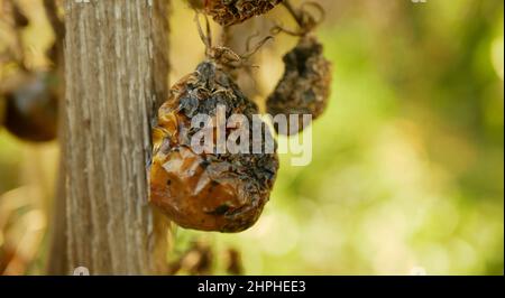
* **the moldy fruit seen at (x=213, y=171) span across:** 0.038 m
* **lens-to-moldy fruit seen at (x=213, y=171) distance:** 0.333 m
